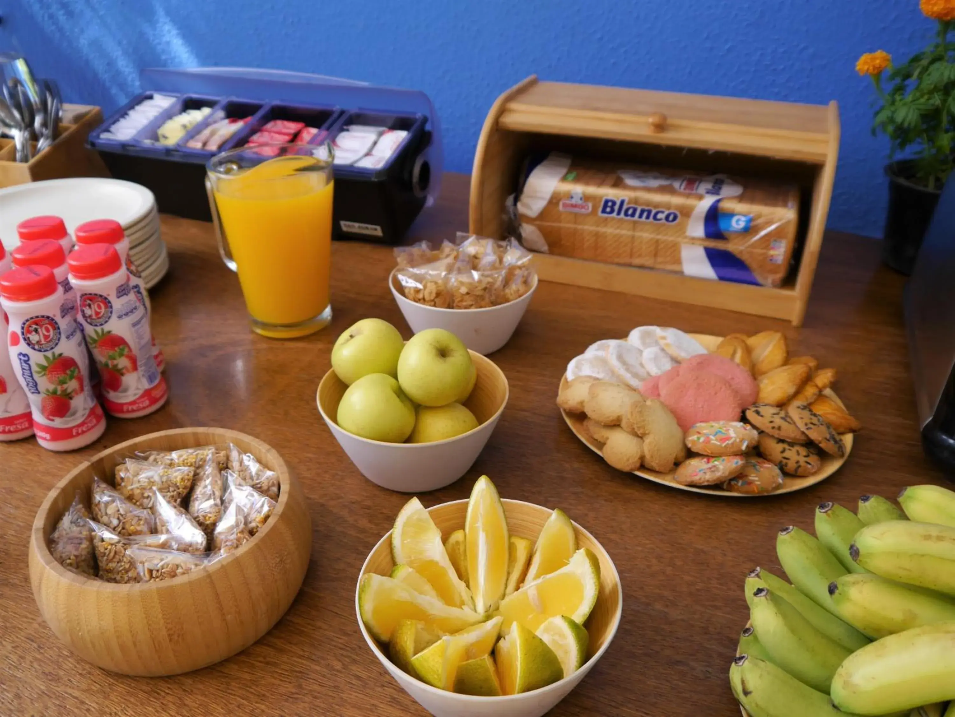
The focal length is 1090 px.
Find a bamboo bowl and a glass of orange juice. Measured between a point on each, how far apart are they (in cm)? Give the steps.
Bamboo bowl: at (182, 600), depth ≈ 74.2 cm
Glass of orange juice: at (277, 232), depth ≈ 108.5 cm
Offset in the image plane ≈ 28.9 cm
Depth offset = 108.5 − 74.2 = 34.3 cm
Distance = √(offset in the image plane² + depth offset²) = √(28.9² + 34.3²) = 44.9 cm
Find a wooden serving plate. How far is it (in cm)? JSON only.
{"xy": [719, 491], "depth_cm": 90.3}
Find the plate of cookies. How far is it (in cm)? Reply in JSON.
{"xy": [709, 412], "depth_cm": 94.9}
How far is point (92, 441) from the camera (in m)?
0.99
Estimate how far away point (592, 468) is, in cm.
95.4
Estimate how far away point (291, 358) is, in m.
1.12
